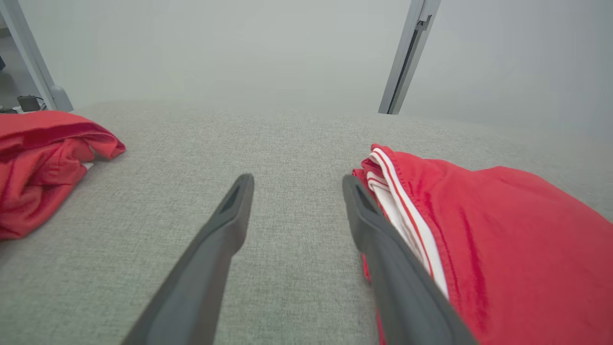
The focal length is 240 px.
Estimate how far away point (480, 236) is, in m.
0.155
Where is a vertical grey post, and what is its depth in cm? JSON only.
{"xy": [426, 15], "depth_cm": 54.9}
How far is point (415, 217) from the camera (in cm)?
16.3
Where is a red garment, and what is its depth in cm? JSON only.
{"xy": [48, 138], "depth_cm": 17.8}
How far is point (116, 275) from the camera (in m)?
0.145
